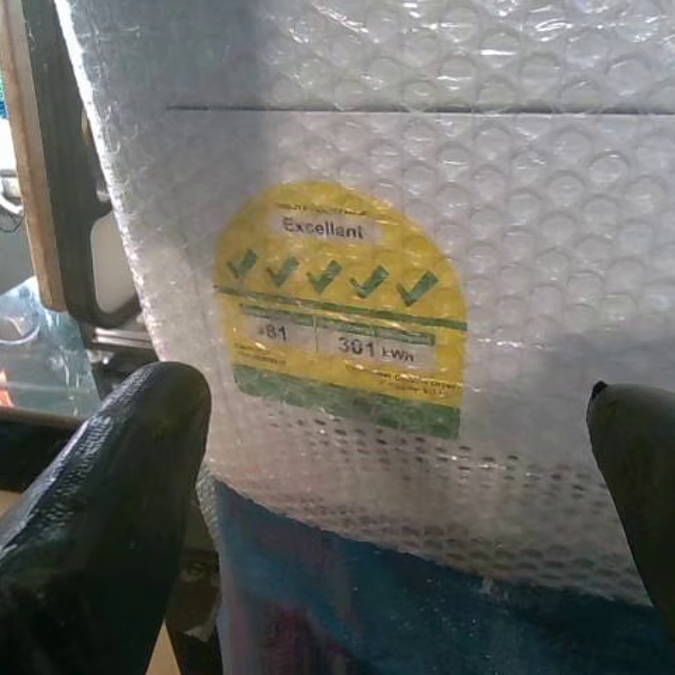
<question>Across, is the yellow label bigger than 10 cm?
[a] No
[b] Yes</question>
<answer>[a] No</answer>
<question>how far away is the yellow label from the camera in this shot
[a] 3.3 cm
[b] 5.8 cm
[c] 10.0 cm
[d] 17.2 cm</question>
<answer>[d] 17.2 cm</answer>
